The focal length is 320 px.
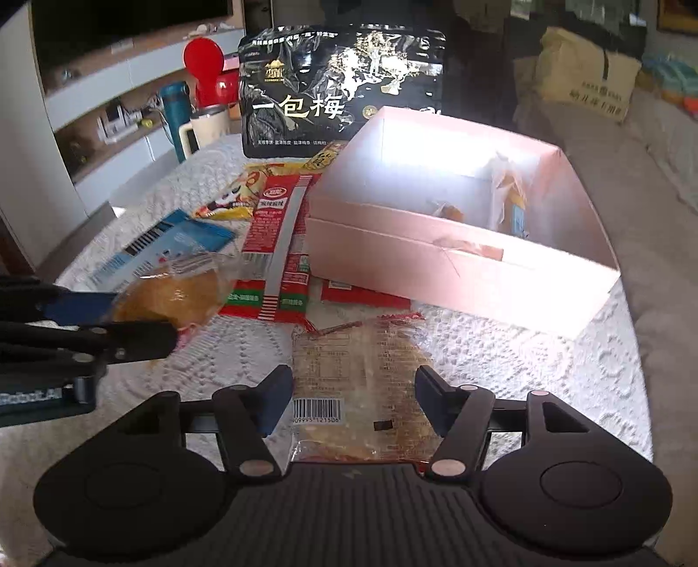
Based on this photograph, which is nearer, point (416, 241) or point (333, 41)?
point (416, 241)

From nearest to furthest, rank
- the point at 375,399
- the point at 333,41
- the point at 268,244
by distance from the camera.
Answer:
1. the point at 375,399
2. the point at 268,244
3. the point at 333,41

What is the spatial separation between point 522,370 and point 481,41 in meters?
3.88

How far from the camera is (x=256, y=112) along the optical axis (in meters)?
0.33

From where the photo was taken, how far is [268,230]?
0.24 metres

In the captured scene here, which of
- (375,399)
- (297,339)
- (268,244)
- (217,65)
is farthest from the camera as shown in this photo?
(217,65)

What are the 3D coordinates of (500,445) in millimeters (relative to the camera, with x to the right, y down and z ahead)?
(76, 77, 143)

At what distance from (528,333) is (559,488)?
178 millimetres

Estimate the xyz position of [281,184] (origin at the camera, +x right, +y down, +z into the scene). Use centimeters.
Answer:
(-6.3, -9.8, 27.0)

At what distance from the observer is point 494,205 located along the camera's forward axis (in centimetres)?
24.5

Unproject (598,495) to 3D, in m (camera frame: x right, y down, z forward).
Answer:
(0.045, 0.037, 0.038)

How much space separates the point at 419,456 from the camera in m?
0.15

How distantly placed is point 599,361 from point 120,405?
331 mm

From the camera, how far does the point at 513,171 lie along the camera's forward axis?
0.27 m

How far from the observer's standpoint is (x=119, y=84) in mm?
1208

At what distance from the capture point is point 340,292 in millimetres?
223

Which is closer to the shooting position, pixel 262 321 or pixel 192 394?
pixel 192 394

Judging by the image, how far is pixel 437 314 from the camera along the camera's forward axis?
0.697ft

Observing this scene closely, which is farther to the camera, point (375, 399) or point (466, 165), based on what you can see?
point (466, 165)

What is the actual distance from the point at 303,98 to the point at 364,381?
0.31 m

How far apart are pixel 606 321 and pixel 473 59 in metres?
3.79

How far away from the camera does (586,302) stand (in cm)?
16.7

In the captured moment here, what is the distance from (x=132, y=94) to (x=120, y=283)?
90.12 inches
